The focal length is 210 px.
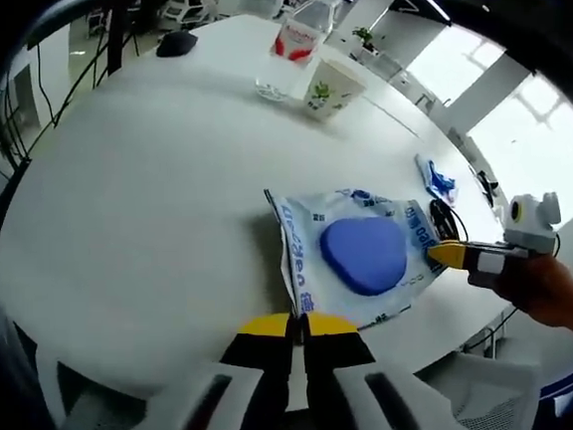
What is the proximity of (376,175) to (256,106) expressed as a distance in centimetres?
18.4

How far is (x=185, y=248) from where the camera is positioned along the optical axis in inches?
4.95

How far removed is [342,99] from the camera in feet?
0.764

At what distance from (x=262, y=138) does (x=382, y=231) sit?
0.154 m

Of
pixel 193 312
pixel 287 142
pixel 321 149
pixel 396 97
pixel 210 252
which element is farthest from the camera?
pixel 396 97

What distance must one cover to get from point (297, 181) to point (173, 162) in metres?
0.113

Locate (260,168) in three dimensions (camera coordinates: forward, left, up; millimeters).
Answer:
(184, 24, 41)

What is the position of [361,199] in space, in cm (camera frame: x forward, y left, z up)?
(21.2, -7.9, 1.7)

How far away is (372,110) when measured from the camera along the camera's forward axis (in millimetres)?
420

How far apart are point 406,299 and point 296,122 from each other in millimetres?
239

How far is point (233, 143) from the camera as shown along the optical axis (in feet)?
0.610

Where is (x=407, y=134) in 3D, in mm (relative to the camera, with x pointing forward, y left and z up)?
(466, -320, 218)

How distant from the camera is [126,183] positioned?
0.410ft

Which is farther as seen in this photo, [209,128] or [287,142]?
[287,142]

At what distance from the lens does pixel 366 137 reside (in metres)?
0.317

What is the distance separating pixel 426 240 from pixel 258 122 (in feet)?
0.781

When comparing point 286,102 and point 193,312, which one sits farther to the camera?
point 286,102

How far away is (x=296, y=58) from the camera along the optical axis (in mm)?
195

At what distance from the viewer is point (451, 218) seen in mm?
326

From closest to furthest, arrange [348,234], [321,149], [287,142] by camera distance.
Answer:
[348,234] → [287,142] → [321,149]

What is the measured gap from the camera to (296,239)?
157 millimetres

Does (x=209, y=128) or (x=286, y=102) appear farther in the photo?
(x=286, y=102)

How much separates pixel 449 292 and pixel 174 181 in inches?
14.29
